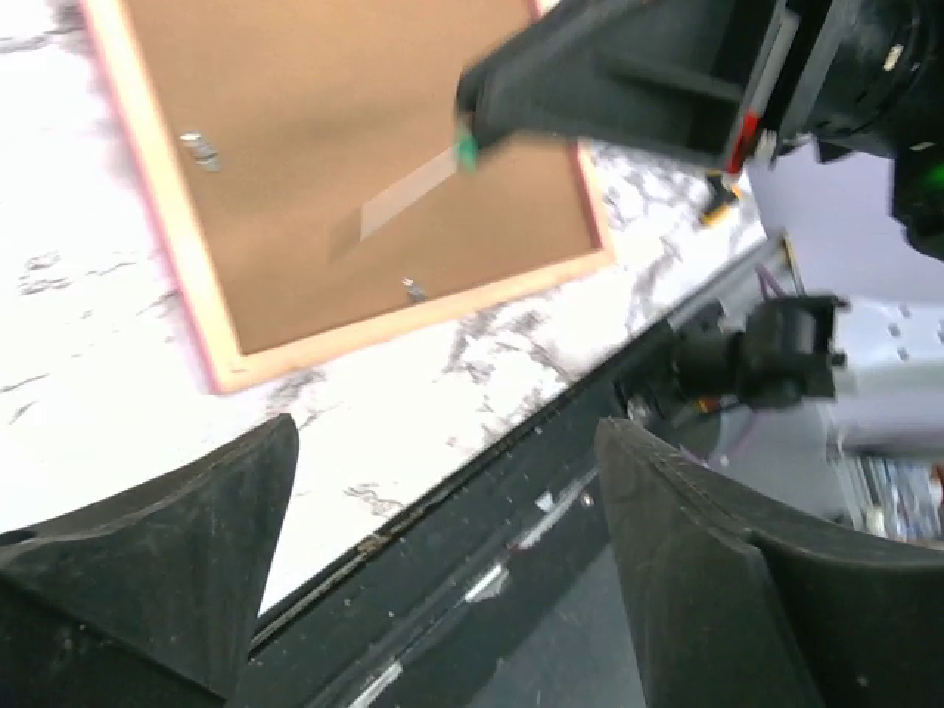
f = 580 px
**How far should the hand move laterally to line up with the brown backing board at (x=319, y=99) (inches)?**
left 3 in

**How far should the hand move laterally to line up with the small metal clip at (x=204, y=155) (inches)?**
left 5 in

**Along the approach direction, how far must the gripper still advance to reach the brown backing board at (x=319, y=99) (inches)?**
~10 in

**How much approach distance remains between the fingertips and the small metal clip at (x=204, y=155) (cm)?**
~19 cm

